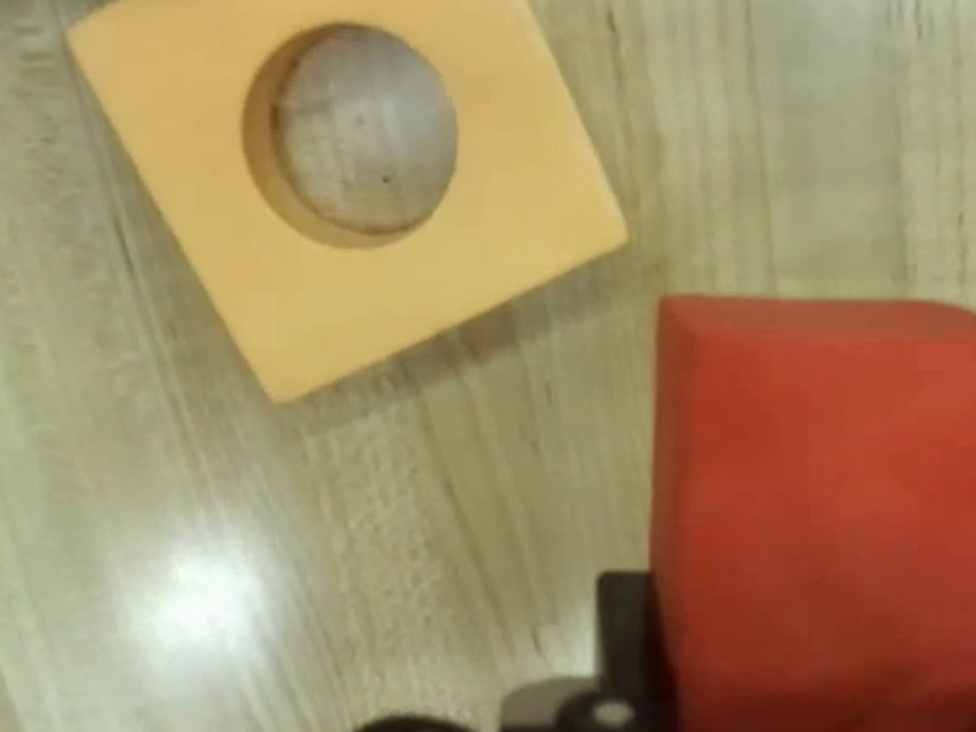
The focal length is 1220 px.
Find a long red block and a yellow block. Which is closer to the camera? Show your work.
Long red block: pixel (848, 406), depth ~ 13.0 cm
Yellow block: pixel (336, 294), depth ~ 22.5 cm
Comparison: 13.0 < 22.5
Answer: long red block
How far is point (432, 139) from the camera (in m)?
0.24
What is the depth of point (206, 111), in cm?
21.4
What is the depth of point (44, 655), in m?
0.28
